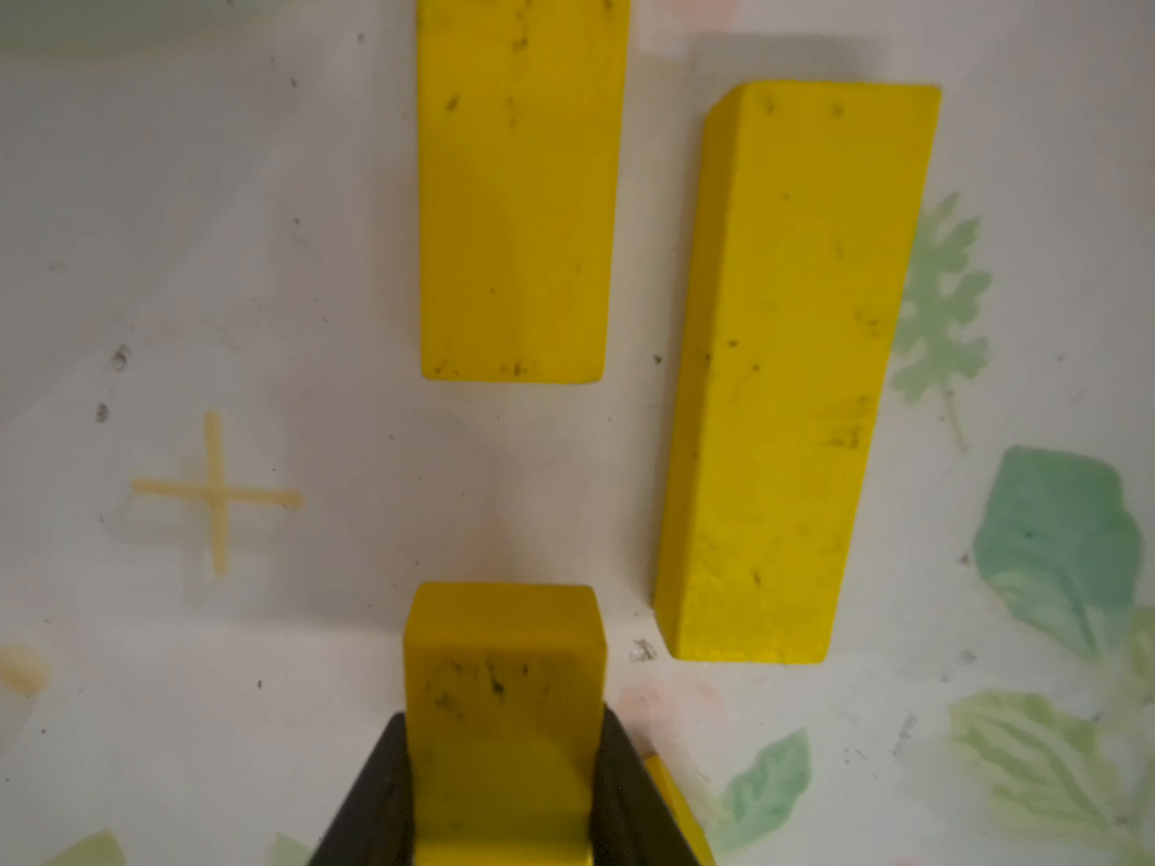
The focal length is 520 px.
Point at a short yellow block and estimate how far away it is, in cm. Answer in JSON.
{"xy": [505, 648], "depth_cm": 7.7}
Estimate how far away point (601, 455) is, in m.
0.100
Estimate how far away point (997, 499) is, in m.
0.106
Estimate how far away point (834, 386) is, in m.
0.085
